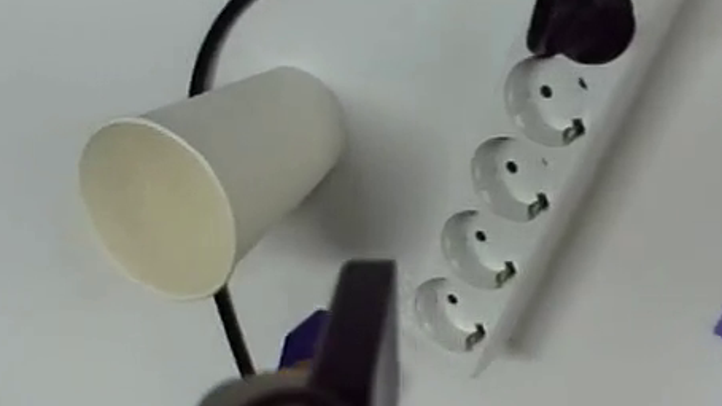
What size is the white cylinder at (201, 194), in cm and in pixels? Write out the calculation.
Actual size ≈ 12.0 cm
Opposite edges: (95, 229), (341, 150)
Size in pixels = sqrt((341 - 95)^2 + (229 - 150)^2) = 258 px
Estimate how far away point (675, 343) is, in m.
0.55
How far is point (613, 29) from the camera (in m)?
0.45
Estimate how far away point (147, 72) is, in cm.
63.2
